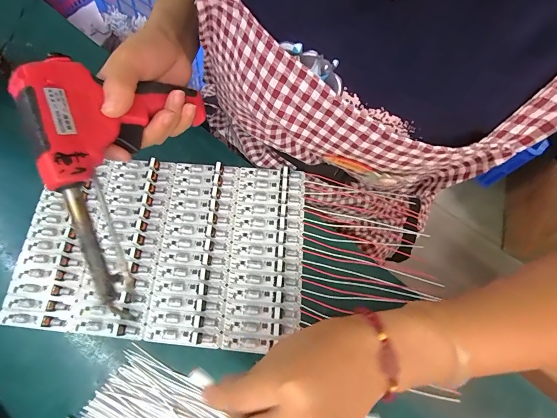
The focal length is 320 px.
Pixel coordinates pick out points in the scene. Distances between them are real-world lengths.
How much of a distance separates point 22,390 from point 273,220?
29.0cm

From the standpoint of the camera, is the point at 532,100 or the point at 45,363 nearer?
the point at 532,100

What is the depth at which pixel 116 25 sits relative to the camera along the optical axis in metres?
1.118

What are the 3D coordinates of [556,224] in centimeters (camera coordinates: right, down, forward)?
(74.7, 4.2, 96.5)

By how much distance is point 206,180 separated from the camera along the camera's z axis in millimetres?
359

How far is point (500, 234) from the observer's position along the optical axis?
45.16 inches

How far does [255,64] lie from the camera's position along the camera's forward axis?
0.232 m

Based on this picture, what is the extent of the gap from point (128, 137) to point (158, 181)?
115 millimetres

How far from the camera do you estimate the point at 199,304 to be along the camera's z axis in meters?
0.300

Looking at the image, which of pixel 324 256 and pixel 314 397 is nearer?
pixel 314 397

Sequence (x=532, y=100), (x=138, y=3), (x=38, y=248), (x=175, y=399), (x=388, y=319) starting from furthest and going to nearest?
(x=138, y=3)
(x=38, y=248)
(x=175, y=399)
(x=388, y=319)
(x=532, y=100)

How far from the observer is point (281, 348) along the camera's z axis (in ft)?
0.733

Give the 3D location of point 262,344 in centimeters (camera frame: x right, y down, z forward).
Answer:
(-1.7, 12.9, 30.4)

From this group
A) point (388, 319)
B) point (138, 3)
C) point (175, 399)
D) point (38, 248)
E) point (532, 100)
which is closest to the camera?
point (532, 100)

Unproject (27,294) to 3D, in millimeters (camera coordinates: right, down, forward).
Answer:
(-254, 86, 293)

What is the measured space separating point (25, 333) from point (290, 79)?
34.0 centimetres

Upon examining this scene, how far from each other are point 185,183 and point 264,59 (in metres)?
0.181

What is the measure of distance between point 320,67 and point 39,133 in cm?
19.3

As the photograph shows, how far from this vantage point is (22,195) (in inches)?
13.02

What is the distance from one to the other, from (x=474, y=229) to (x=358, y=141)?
3.680ft

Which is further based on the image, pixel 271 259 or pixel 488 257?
pixel 488 257

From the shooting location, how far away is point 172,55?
0.274 meters

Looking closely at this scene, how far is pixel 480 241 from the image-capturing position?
1.156m
